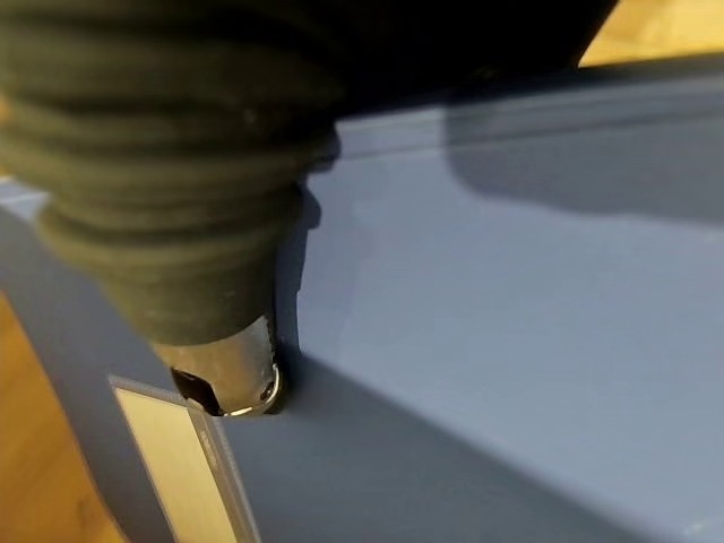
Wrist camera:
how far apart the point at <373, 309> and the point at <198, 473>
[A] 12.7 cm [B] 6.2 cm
A
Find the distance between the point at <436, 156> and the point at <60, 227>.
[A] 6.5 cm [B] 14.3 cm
A
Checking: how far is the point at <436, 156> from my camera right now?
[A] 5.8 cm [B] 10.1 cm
A
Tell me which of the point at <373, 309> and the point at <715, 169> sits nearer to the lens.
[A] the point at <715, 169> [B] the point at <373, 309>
A
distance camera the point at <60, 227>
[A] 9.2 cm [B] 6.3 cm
B
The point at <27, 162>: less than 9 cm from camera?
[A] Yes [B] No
A
